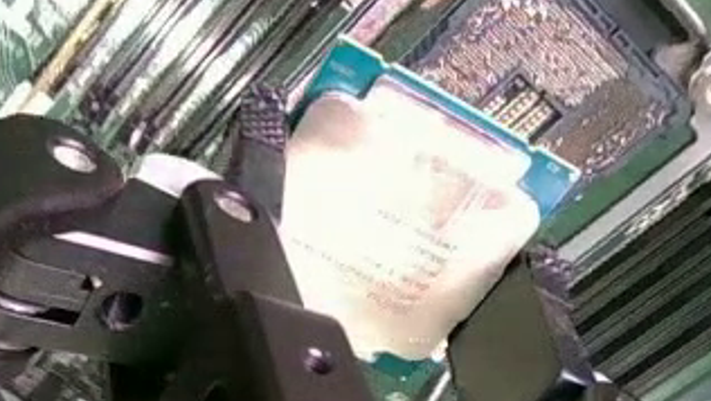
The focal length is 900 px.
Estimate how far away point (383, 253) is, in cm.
14.7
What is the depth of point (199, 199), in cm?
10.9
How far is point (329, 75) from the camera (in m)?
0.135
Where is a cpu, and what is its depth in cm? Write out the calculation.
Location: (424, 188)
Edges: (286, 147), (496, 279)
Span in pixels = sqrt((496 - 286)**2 + (279 - 147)**2) = 248 px
Real span ~ 4.2 cm
Depth = focal length * real span / span in pixels = 900 * 4.2 / 248 = 15.2 cm
